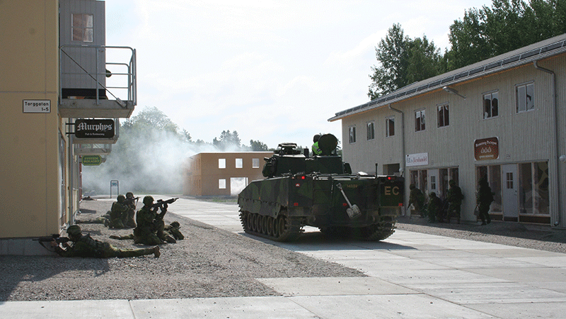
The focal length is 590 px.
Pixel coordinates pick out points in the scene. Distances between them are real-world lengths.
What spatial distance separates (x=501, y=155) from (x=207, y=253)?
482 inches

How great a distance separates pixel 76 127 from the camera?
13.0 metres

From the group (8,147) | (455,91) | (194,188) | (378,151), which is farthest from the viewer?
(194,188)

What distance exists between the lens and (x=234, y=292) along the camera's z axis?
25.0 ft

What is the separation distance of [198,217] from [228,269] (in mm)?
16681

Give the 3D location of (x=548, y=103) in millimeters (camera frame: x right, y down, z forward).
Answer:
(8047, -1704, 18016)

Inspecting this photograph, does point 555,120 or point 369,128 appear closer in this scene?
point 555,120

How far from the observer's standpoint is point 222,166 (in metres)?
65.8

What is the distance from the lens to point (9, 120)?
421 inches

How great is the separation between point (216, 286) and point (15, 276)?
115 inches

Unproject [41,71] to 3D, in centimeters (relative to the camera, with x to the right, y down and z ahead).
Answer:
(-443, -160, 1091)

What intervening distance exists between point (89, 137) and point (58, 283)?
18.2 feet

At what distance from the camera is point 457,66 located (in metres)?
49.0

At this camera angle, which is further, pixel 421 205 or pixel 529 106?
pixel 421 205

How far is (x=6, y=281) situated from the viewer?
7891 millimetres

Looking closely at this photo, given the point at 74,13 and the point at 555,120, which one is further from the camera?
the point at 555,120

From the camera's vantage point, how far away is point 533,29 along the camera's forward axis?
43.9m

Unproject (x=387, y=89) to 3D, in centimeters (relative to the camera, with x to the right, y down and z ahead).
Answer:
(1068, -713, 6088)

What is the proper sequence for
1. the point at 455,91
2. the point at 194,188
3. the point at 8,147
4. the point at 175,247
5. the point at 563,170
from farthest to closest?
the point at 194,188 → the point at 455,91 → the point at 563,170 → the point at 175,247 → the point at 8,147

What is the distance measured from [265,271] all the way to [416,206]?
16248mm

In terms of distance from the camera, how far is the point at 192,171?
72.7m

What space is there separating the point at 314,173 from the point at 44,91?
21.6 ft

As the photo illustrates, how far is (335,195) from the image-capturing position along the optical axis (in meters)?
14.7
